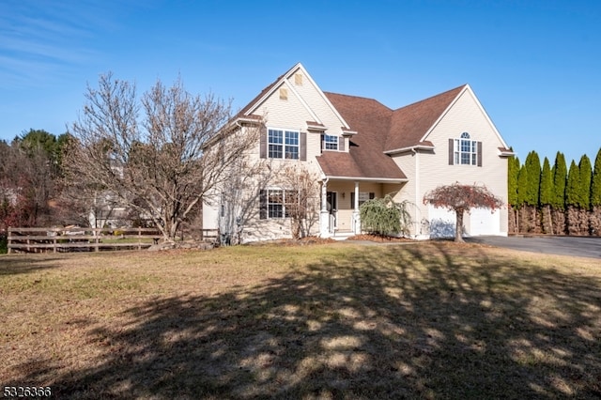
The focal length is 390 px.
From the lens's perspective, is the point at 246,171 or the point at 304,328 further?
the point at 246,171

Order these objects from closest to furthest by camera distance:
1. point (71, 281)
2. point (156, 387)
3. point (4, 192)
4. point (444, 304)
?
point (156, 387)
point (444, 304)
point (71, 281)
point (4, 192)

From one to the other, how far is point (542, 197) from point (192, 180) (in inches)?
945

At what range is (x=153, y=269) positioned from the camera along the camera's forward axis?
36.8 ft

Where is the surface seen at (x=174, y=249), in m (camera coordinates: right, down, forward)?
(-5.15, 2.01, 16.06)

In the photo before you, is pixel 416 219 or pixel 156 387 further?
pixel 416 219

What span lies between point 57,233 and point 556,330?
22.1 m

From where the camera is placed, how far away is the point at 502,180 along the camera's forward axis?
24.8 meters

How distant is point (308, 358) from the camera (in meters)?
4.63

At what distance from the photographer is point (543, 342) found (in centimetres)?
526

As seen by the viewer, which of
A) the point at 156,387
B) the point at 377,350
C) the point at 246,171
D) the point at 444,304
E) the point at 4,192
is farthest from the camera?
the point at 4,192

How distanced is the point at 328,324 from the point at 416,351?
1.45 meters

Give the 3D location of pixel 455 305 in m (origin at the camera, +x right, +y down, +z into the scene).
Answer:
(2.80, 1.91, 7.11)

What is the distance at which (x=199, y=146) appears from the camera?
1645 cm

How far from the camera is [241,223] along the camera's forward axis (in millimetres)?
19812

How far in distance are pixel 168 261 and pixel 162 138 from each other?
5.31 meters

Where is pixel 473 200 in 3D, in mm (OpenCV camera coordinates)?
(7769, 21, 17656)

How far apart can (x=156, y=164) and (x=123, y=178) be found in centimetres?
152

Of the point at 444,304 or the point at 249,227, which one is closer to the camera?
the point at 444,304

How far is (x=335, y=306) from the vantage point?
22.9 feet

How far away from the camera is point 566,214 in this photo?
87.0ft

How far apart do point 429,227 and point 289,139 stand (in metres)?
9.28

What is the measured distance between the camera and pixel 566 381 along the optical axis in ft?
13.4
